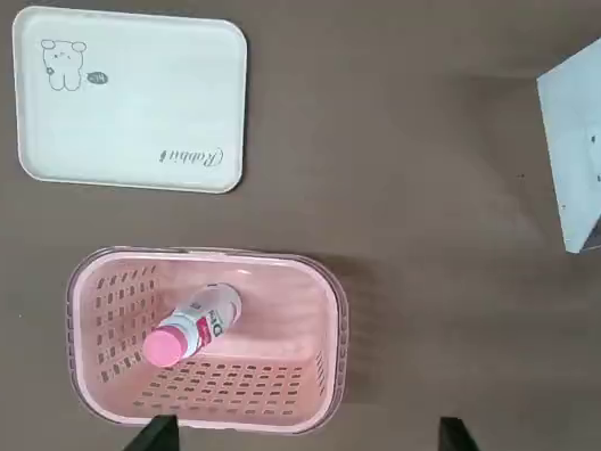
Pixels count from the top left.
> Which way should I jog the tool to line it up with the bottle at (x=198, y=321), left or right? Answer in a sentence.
Relative to the gripper, the bottle at (x=198, y=321) is on the left.
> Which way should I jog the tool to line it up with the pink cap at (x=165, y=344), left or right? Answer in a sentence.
Relative to the gripper, the pink cap at (x=165, y=344) is on the left.
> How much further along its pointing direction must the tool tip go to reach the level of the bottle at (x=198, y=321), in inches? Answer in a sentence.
The bottle at (x=198, y=321) lies ahead of the gripper tips, along the gripper axis, by 13 in.
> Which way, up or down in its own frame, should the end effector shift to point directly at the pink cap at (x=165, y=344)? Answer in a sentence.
In the end effector's frame, pointing straight at the pink cap at (x=165, y=344) requires the gripper to move down.
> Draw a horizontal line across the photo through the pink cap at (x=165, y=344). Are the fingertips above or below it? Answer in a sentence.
The fingertips appear below the pink cap at (x=165, y=344) in the photo.
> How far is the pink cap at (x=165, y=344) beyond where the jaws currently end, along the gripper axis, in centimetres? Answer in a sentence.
The remaining forward travel before the fingers are even with the pink cap at (x=165, y=344) is 27 cm.
